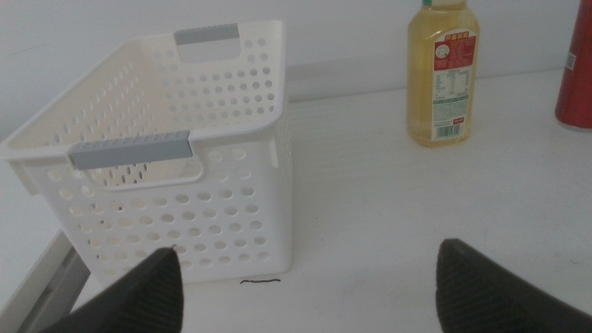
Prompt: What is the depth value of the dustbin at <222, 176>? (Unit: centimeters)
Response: Estimated at 26.3 centimeters.

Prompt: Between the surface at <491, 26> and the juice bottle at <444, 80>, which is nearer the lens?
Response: The juice bottle at <444, 80> is closer to the camera.

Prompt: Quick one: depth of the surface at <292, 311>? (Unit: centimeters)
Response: It's 30.8 centimeters away.

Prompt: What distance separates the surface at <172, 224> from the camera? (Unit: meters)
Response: 0.291 meters.

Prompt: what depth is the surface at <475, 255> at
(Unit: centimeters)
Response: I'd say 10.4 centimeters.

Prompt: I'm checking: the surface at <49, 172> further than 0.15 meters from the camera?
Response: Yes.

